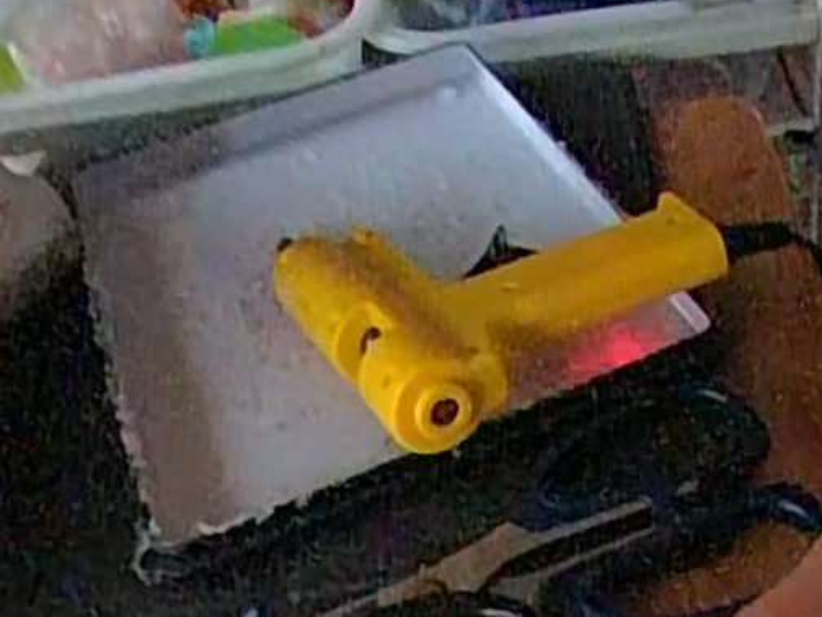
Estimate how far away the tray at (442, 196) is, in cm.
46.8
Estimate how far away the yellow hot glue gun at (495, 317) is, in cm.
40.7
